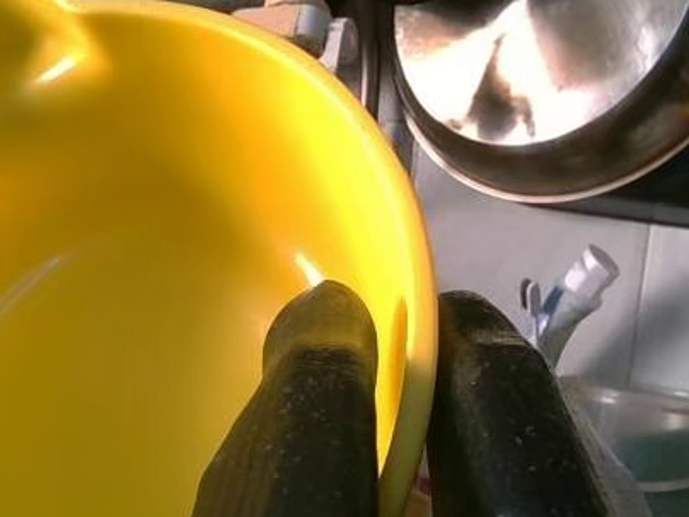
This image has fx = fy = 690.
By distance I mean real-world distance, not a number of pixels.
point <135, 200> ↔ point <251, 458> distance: 9.8 centimetres.
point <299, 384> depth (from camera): 6.8 centimetres.
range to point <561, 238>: 54.7 centimetres.
